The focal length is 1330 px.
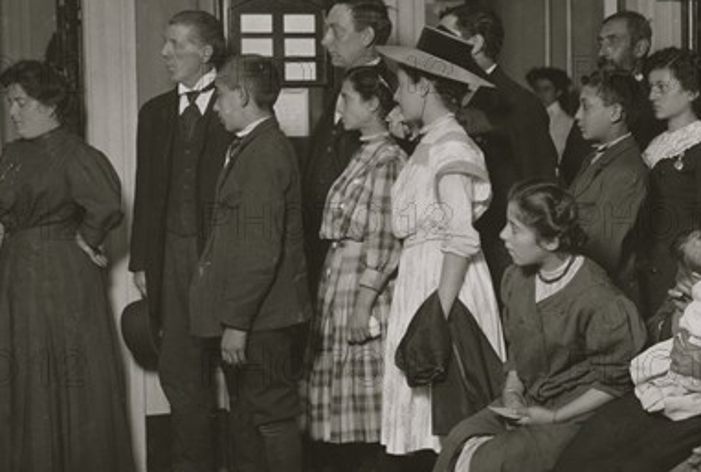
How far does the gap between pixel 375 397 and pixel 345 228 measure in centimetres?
60

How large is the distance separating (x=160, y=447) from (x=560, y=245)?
89.7 inches

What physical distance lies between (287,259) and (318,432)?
0.77 m

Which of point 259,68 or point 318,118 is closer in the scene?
point 259,68

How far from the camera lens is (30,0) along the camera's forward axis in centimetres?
914

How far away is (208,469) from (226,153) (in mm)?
1287

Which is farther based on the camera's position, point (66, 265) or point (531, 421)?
point (66, 265)

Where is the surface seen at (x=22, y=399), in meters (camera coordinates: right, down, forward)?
(-1.22, 0.61, 4.97)

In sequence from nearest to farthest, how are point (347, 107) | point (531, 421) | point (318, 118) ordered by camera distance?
point (531, 421) → point (347, 107) → point (318, 118)

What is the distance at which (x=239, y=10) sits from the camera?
5.47 meters

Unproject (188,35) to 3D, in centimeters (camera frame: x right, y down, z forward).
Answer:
(-60, -74, 499)

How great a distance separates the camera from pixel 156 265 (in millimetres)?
5135

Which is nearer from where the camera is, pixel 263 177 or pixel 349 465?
pixel 263 177

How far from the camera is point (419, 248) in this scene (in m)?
4.38

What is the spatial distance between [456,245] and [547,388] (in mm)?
570

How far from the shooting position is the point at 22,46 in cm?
909

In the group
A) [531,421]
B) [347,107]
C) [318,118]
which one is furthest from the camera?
[318,118]

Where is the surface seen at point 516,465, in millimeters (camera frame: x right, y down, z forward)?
(466, 643, 3719)

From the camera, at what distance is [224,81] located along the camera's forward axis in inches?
172

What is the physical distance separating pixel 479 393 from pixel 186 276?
4.57 feet

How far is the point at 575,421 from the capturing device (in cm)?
385

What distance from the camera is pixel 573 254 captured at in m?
3.96

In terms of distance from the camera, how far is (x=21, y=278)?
16.4ft
